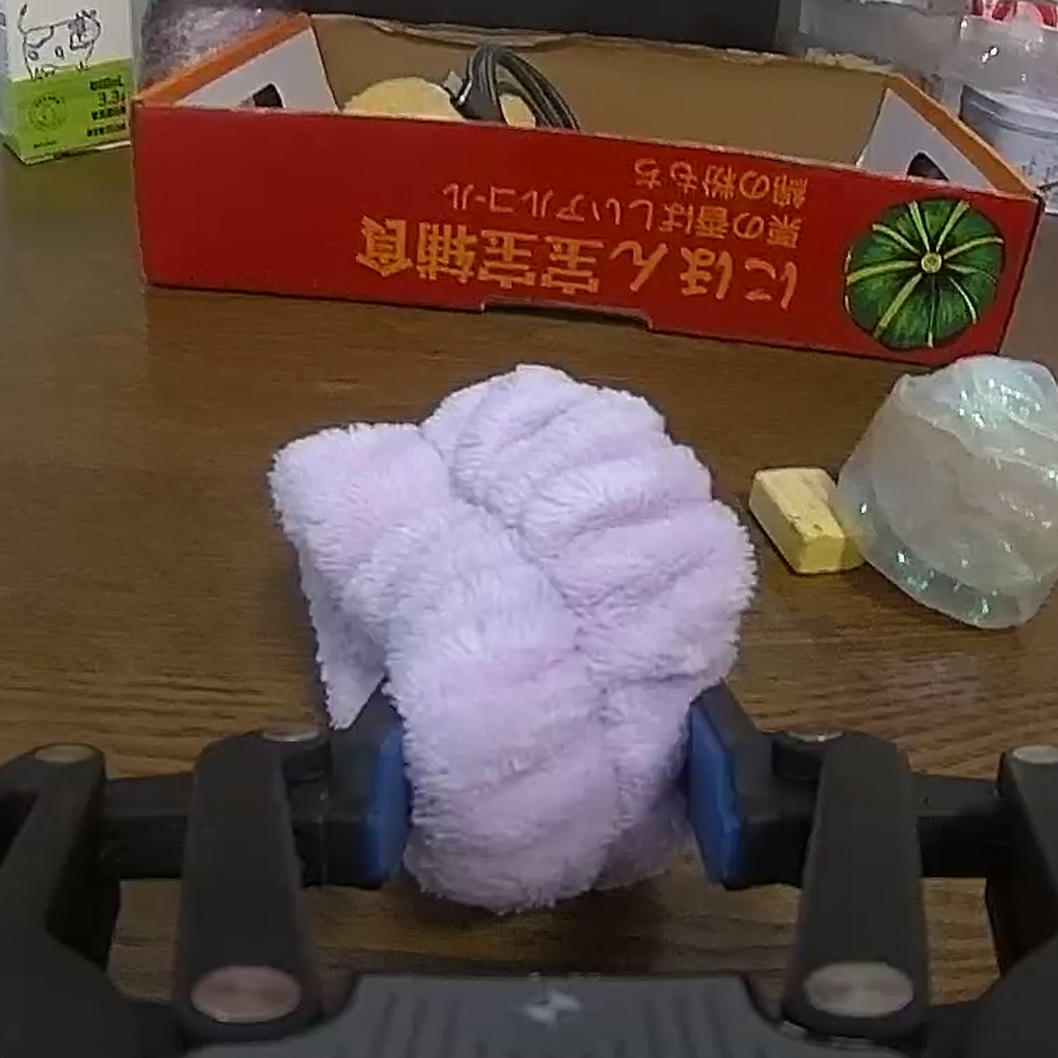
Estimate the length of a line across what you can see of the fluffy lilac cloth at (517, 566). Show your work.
Real size ≈ 7.8 cm
Edges: (459, 389), (623, 884)
Size in the image = √((623 − 459)² + (884 − 389)²) = 521 px
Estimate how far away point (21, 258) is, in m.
0.397
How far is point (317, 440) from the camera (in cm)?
16.1
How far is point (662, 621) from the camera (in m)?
0.133
